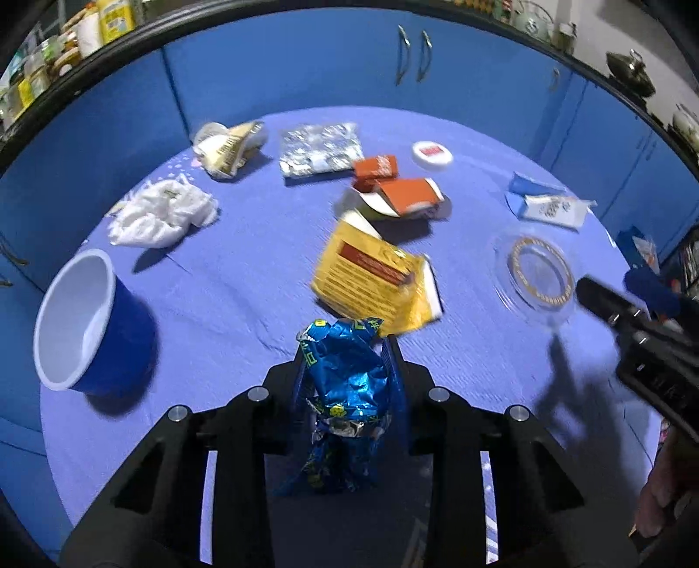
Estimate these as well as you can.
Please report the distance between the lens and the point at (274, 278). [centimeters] 15.8
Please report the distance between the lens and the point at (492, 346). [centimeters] 13.6
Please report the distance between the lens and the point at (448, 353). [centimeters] 13.4
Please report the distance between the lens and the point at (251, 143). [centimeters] 19.8
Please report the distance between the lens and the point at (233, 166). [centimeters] 19.7
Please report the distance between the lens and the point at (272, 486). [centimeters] 9.6
